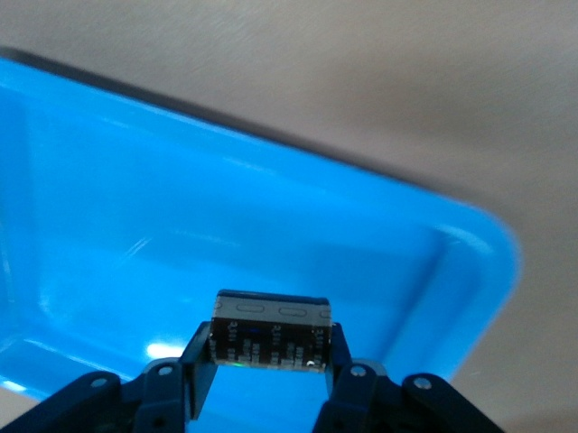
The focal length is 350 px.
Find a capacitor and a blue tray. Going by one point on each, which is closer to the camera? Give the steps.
Capacitor: pixel (271, 332), depth: about 12.9 cm
Blue tray: pixel (117, 225), depth: about 22.8 cm
Compare the depths: 12.9 < 22.8
Closer to the camera: capacitor
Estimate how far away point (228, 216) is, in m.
0.209
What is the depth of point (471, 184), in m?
0.177
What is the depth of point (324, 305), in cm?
14.0
